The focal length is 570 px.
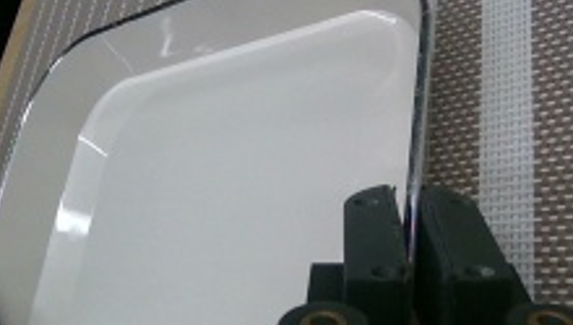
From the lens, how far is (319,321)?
0.222 feet

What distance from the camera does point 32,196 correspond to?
196 millimetres

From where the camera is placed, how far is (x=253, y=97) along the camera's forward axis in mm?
164

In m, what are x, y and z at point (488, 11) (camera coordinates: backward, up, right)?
(-0.124, 0.034, 0.045)

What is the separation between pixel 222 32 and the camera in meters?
0.175

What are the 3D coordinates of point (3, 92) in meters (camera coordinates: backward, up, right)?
(-0.295, 0.033, -0.135)

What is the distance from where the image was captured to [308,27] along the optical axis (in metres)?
0.157

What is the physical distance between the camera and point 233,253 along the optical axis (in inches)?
5.51

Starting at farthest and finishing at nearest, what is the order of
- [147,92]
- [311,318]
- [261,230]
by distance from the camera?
[147,92]
[261,230]
[311,318]

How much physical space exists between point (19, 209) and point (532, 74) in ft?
0.529

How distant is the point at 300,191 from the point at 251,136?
3.2cm

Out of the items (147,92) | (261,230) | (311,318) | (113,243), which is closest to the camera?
(311,318)

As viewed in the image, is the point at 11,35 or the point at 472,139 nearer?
the point at 472,139

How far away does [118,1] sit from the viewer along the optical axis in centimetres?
24.8

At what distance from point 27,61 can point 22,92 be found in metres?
0.019

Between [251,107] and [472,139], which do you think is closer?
[472,139]

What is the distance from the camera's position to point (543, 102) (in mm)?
107

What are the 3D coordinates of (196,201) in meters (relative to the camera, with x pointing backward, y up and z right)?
(-0.163, -0.011, -0.024)

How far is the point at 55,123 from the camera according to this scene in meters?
0.205

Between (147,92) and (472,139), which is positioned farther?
(147,92)

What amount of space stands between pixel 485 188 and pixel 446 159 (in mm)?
12

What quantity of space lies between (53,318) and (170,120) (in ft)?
0.233

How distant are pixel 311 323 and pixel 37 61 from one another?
25.2cm
